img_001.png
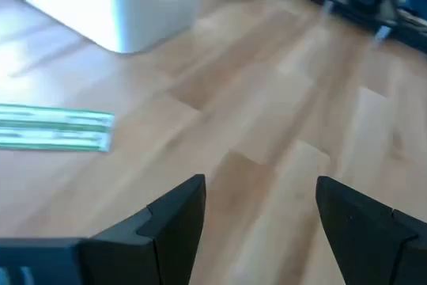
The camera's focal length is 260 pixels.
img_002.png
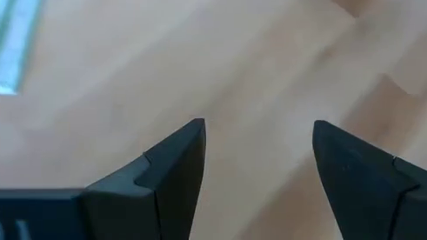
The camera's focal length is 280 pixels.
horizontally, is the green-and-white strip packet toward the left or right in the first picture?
left

